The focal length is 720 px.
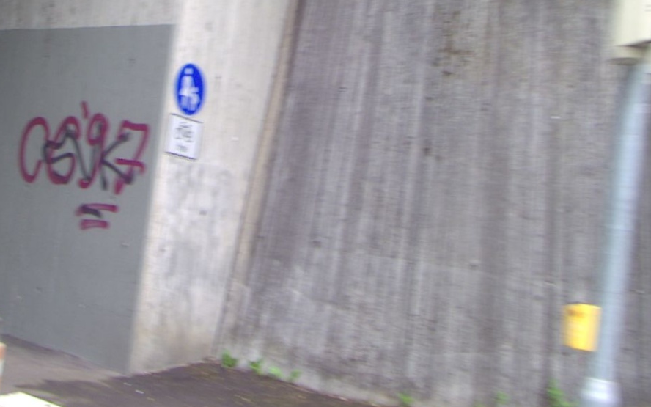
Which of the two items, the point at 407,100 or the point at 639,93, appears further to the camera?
the point at 407,100

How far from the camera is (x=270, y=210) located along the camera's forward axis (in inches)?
251

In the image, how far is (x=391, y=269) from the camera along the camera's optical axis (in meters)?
6.03

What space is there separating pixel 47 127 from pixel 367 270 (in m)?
2.96

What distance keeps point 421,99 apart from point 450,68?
0.35 m

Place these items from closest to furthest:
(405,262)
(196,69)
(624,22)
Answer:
1. (624,22)
2. (196,69)
3. (405,262)

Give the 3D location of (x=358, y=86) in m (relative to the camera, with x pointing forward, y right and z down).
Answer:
(6.36, 0.27, -0.98)

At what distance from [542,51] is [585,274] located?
185 cm

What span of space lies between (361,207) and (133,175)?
75.4 inches

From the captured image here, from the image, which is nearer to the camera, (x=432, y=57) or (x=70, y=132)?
(x=70, y=132)

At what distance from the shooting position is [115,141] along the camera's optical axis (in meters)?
5.59

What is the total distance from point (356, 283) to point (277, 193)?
106 centimetres

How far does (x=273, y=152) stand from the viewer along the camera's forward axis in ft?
21.4

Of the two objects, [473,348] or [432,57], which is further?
[432,57]

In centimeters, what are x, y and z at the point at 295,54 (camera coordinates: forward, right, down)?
(665, -29, -131)

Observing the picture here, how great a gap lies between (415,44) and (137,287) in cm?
309

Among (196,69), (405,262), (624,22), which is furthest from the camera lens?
(405,262)

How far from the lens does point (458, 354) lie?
592cm

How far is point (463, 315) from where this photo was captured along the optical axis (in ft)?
19.6

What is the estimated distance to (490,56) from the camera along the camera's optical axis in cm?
637

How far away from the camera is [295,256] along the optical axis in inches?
244

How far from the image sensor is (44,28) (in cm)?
608

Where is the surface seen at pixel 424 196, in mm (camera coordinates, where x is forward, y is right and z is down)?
(6114, 787, -56)
